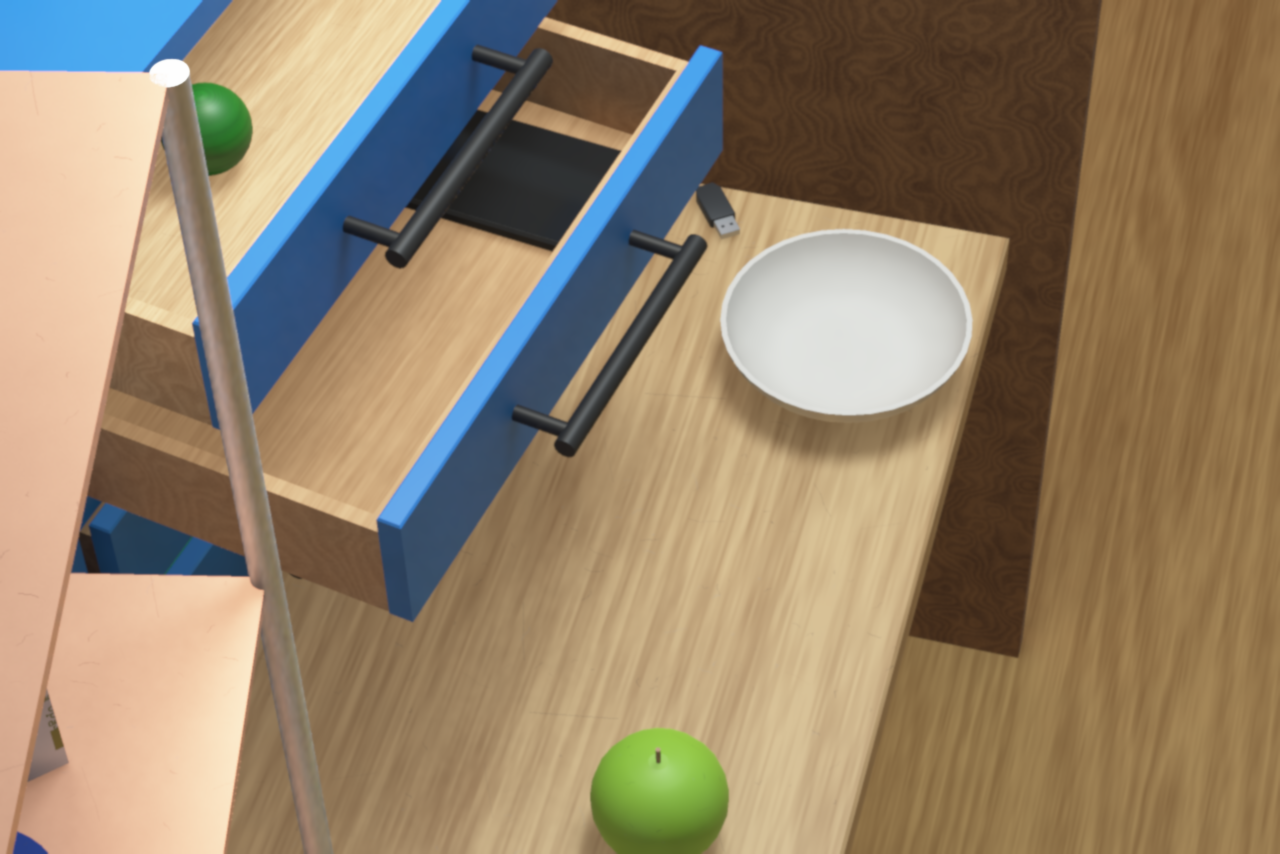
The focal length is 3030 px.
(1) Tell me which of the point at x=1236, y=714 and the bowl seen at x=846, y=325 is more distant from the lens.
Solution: the point at x=1236, y=714
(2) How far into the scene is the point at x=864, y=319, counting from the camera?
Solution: 1.72 m
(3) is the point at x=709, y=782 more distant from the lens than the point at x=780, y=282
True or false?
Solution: false
